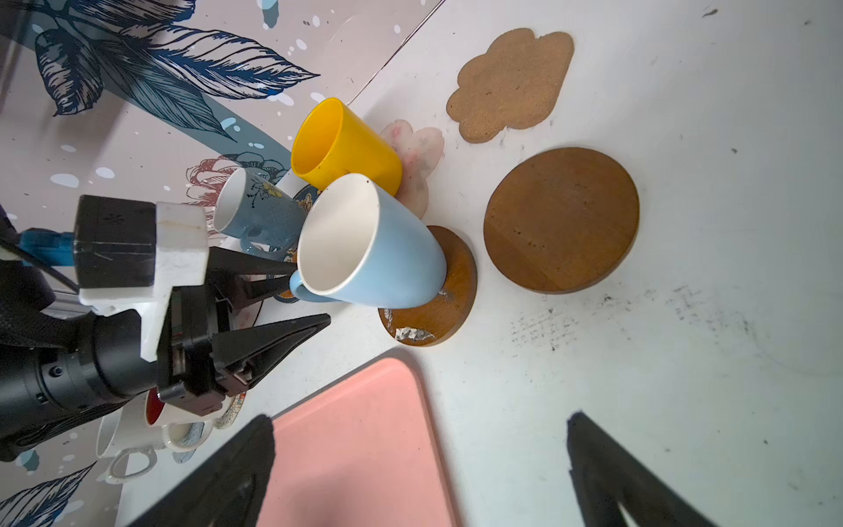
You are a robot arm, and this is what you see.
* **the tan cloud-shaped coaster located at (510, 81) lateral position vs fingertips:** right by 9 cm
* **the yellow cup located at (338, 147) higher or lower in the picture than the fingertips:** higher
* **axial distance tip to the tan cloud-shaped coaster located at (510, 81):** 27 cm
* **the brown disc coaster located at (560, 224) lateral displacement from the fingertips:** right by 10 cm
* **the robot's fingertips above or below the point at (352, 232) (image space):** below
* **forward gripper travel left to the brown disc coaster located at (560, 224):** 15 cm
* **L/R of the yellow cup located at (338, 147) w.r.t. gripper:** left
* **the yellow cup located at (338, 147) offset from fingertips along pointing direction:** 22 cm
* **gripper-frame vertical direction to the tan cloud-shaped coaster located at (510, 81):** up
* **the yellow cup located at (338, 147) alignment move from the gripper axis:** left by 8 cm / up by 5 cm
